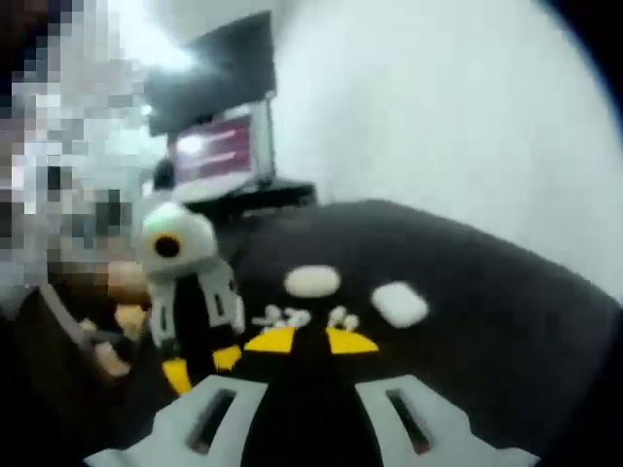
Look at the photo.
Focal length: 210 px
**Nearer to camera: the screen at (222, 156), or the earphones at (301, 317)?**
The earphones

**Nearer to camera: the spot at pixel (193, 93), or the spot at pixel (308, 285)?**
The spot at pixel (308, 285)

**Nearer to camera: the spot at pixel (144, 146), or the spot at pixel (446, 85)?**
The spot at pixel (446, 85)

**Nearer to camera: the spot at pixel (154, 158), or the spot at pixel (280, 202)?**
The spot at pixel (280, 202)

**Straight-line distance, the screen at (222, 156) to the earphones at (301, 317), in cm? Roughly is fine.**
65 cm

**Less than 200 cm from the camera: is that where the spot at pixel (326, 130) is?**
Yes

